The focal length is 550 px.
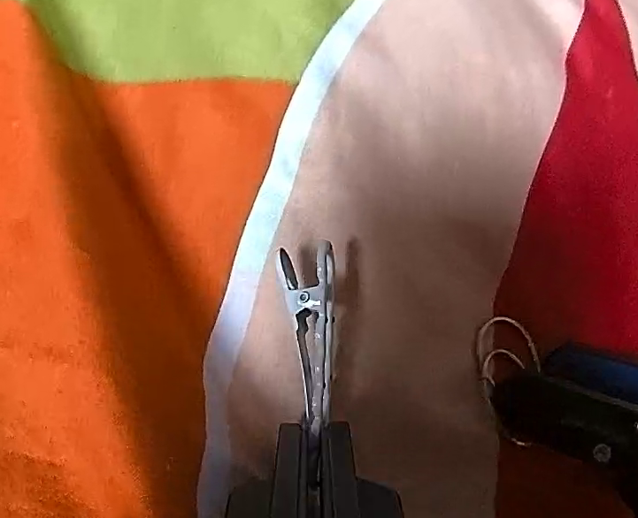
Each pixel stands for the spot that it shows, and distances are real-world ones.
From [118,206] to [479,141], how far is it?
112 millimetres

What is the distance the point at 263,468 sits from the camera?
108mm

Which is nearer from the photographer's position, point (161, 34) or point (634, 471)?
point (634, 471)

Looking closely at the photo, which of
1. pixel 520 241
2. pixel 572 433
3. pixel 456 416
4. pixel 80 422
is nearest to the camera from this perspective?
pixel 80 422

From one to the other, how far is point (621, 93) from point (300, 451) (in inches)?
7.39

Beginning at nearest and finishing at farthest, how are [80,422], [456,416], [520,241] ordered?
1. [80,422]
2. [456,416]
3. [520,241]

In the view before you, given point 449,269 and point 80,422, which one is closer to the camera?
point 80,422

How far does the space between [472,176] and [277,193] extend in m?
0.062

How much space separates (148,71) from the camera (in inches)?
6.66

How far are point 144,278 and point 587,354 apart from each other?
13.0cm

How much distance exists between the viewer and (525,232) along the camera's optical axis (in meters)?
0.170

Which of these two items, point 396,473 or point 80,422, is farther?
point 396,473

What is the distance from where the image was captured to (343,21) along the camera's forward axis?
0.538 ft

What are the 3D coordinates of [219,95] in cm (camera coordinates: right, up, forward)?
(-3.0, 5.1, 16.1)

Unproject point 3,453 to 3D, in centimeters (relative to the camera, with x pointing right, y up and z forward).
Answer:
(-5.8, -3.5, 8.2)

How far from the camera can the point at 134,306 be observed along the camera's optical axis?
11.2 centimetres

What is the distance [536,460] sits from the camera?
5.56 inches

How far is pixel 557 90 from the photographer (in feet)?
0.593

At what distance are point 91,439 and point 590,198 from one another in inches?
6.90

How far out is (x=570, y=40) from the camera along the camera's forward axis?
18.9 centimetres

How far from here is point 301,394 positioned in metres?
0.133

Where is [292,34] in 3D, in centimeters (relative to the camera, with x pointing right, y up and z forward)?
(-0.8, 7.2, 16.2)

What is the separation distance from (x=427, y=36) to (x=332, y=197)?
0.228 feet
